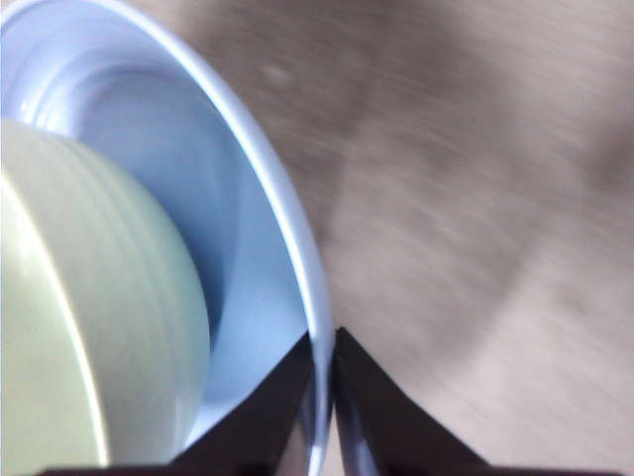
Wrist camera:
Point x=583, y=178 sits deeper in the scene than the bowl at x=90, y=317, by 51mm.
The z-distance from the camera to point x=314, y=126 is 191mm.
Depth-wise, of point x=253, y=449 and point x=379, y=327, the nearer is point x=253, y=449.
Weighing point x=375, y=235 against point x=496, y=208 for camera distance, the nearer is point x=496, y=208.
